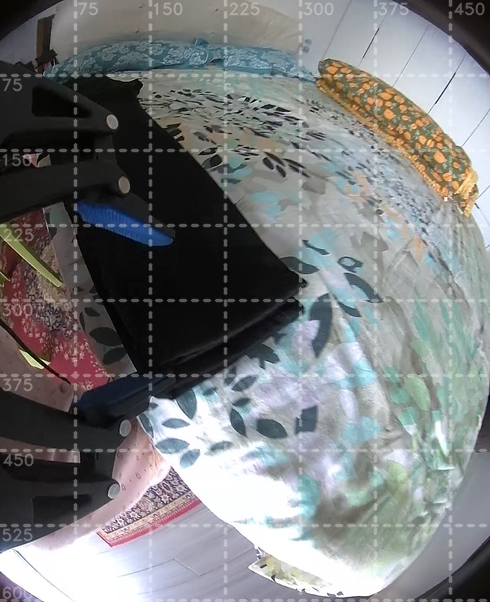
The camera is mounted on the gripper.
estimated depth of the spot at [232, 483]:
12.9cm
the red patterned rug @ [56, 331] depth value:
51.7cm
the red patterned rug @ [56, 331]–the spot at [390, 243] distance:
80.4cm
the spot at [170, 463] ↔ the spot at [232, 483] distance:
4.8cm
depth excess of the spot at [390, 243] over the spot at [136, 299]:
14.4cm
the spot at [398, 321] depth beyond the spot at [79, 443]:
17.8cm
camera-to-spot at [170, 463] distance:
13.9cm
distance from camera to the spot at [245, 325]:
15.3cm
